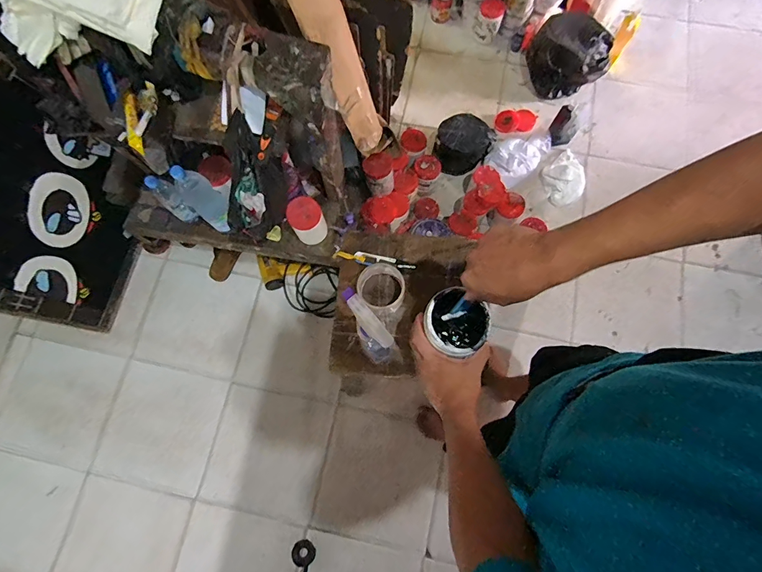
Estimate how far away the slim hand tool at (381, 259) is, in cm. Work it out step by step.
Edge pixels: (355, 255), (416, 266)
Actual size across the view: about 12.1 cm
Size in pixels = sqrt((416 - 355)^2 + (266 - 255)^2) = 62 px
Focal length: about 380 px
Depth = focal length * actual size / size in pixels = 380 * 12.1 / 62 = 74.2 cm
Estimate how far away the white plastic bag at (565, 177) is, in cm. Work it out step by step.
Edge pixels: (546, 196), (583, 167)
Actual size across the view: about 19.3 cm
Size in pixels = sqrt((583 - 546)^2 + (196 - 167)^2) = 47 px
Depth = focal length * actual size / size in pixels = 380 * 19.3 / 47 = 156.0 cm
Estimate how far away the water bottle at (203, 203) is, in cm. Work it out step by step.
Edge pixels: (169, 170), (227, 216)
Actual size across the view: about 22.0 cm
Size in pixels = sqrt((227 - 169)^2 + (216 - 170)^2) = 74 px
Depth = focal length * actual size / size in pixels = 380 * 22.0 / 74 = 113.0 cm
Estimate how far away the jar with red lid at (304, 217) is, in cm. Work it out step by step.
Edge pixels: (293, 198), (321, 242)
Actual size across the view: about 16.5 cm
Size in pixels = sqrt((321 - 293)^2 + (242 - 198)^2) = 52 px
Depth = focal length * actual size / size in pixels = 380 * 16.5 / 52 = 120.6 cm
